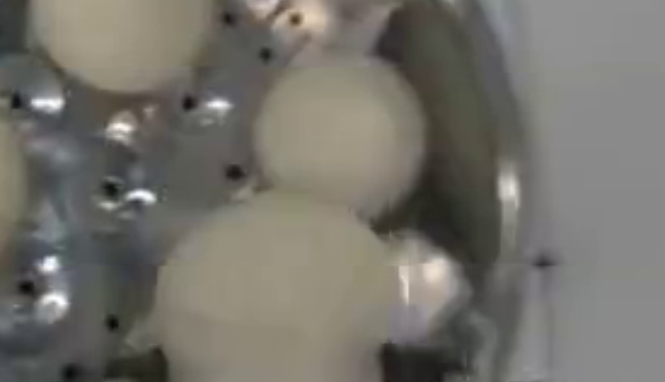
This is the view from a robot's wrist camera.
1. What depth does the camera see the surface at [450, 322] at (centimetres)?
31.6 centimetres
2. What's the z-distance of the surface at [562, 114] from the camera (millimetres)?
610 millimetres
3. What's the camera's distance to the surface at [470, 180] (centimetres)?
33.1 centimetres
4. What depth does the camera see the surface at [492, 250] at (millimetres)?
313 millimetres
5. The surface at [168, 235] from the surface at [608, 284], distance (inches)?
15.4 inches
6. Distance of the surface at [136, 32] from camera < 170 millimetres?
nope
